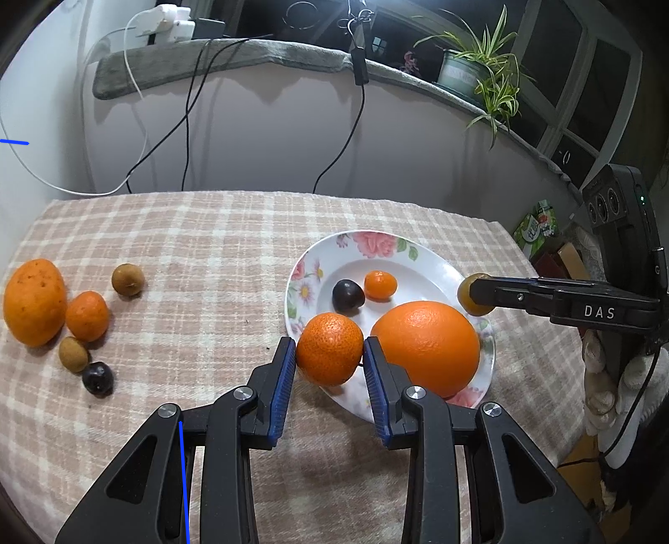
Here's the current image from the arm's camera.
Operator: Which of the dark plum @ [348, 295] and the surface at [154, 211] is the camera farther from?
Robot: the surface at [154, 211]
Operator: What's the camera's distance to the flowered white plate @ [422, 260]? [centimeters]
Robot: around 24.3 cm
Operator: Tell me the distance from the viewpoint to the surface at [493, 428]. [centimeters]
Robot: around 5.5 cm
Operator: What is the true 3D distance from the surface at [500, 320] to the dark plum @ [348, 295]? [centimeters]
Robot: around 19.8 cm
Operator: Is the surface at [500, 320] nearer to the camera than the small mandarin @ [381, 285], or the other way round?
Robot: the small mandarin @ [381, 285]
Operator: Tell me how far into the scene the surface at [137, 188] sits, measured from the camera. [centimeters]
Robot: around 37.1 cm
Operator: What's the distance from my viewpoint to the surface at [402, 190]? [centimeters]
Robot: around 53.2 cm
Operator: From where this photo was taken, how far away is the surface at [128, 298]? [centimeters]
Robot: around 16.4 cm
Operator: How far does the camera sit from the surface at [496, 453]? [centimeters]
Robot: around 4.5 cm
